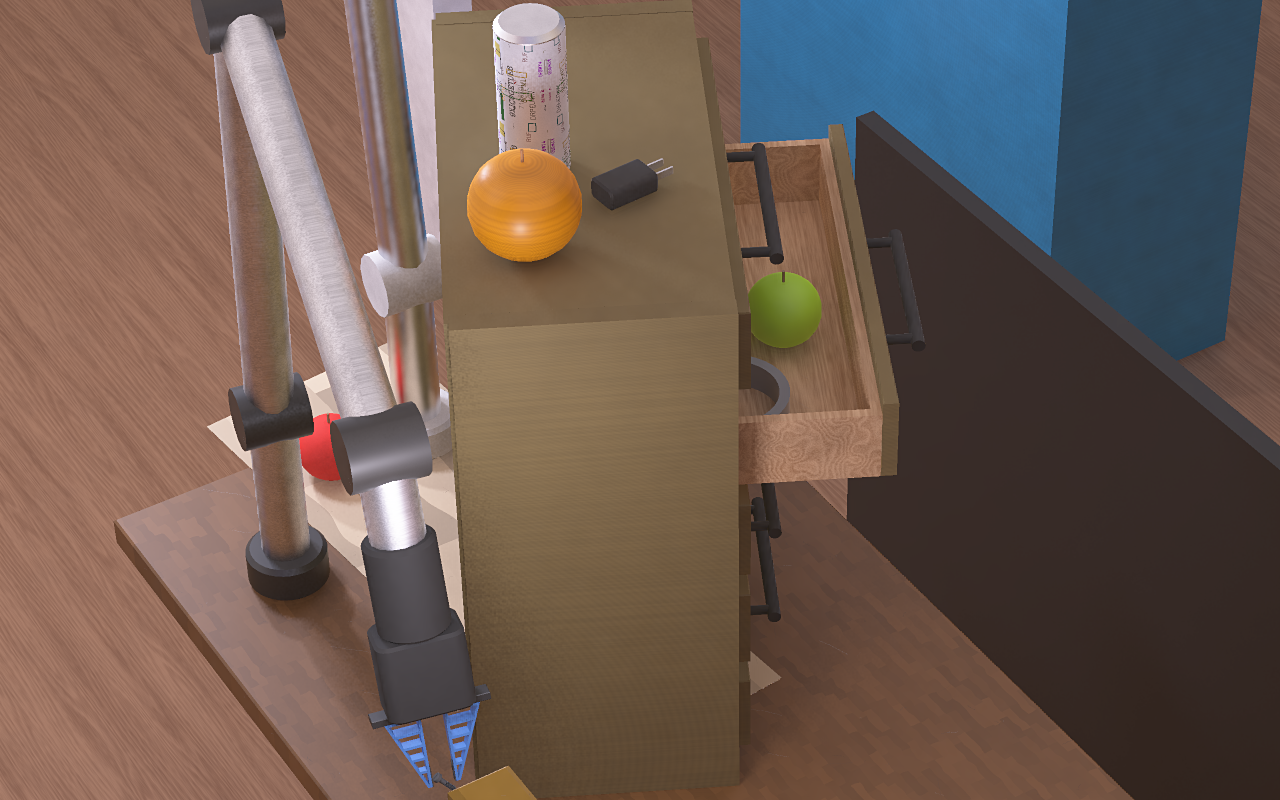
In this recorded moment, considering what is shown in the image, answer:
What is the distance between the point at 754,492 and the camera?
304.1 centimetres

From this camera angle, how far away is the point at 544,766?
2.732 metres

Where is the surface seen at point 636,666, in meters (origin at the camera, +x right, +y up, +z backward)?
(-0.003, -0.206, -2.671)

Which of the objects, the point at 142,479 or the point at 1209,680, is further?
the point at 142,479

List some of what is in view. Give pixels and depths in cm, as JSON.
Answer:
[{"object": "plug", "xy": [628, 183], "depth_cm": 255.8}]

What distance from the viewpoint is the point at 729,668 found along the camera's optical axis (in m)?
2.679

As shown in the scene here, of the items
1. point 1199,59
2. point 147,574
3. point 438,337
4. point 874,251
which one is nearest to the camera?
point 147,574

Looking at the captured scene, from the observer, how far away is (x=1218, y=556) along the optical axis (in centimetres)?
299.3

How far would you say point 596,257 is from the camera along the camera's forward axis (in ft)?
8.258

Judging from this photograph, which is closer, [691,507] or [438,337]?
[691,507]

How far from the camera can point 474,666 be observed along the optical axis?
8.724ft

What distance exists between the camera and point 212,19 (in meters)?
2.528

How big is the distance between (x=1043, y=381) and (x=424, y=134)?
138.9 centimetres

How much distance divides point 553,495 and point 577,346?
0.461 feet

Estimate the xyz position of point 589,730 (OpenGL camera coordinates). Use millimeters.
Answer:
(-40, -260, -2711)

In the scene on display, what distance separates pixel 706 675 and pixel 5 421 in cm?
173.6

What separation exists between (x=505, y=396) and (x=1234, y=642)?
0.839 meters

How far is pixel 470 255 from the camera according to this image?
2.522 metres
